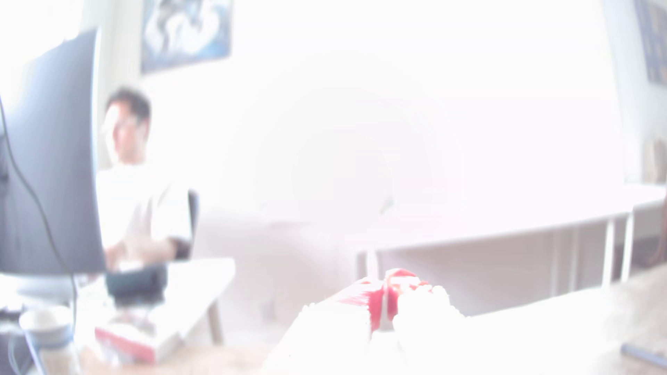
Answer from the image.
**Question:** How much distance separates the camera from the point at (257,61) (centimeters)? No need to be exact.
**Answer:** about 118 centimeters

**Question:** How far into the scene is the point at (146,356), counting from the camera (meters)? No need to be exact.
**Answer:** about 0.46 meters

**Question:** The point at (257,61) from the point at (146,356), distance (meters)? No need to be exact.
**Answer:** about 0.94 meters

